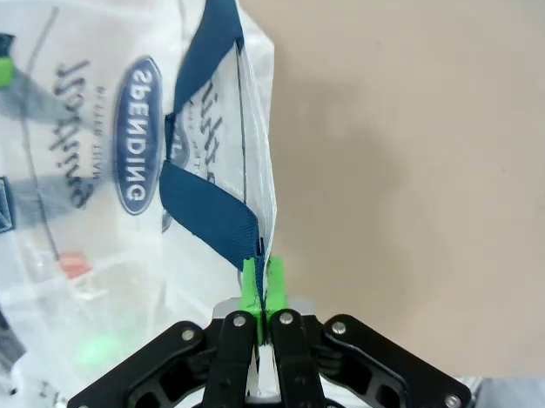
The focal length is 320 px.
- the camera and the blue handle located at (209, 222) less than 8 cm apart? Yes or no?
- No.
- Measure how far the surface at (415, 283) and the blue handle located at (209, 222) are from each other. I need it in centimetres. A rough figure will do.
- Around 29 cm.
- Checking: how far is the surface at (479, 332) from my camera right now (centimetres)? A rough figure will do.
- 36 cm or so.
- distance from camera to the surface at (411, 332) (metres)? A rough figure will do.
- 0.37 m from the camera.
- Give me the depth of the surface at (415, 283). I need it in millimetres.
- I'd say 355 mm.
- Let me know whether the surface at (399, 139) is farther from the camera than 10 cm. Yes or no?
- Yes.
